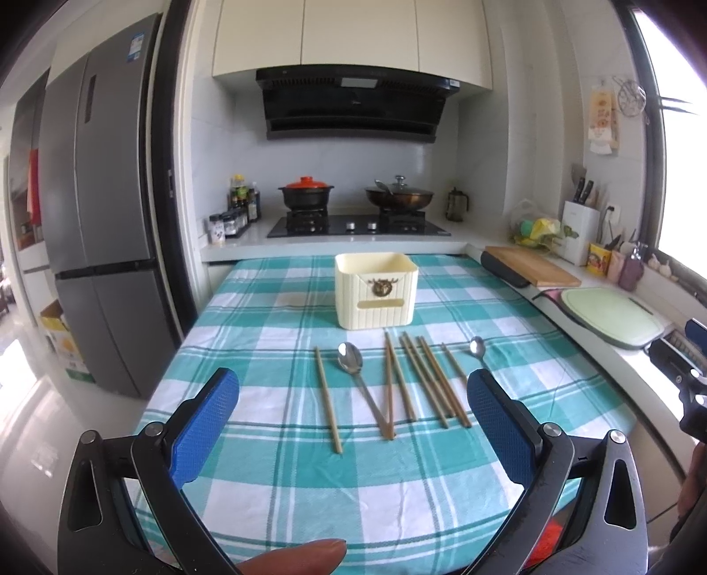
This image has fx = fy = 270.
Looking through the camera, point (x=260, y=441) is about 12.3 in away.
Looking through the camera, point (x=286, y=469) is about 10.9 in away.
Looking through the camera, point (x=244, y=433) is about 12.6 in away.
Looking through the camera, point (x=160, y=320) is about 36.5 in away.
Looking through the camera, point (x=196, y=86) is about 26.1 in away.
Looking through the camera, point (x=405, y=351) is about 19.7 in away.
